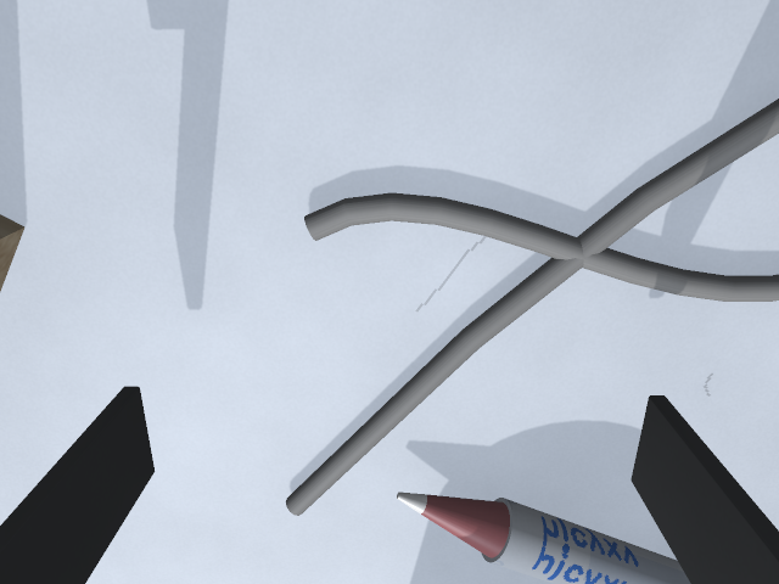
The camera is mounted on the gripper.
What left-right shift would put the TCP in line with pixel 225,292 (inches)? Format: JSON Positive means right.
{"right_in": -1.5}
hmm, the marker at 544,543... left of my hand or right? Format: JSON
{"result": "right"}
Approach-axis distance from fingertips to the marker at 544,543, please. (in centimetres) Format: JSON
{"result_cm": 1.2}
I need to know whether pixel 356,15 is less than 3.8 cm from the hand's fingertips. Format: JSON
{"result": false}
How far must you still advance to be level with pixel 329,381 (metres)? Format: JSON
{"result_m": 0.023}
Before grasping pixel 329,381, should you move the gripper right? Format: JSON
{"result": false}
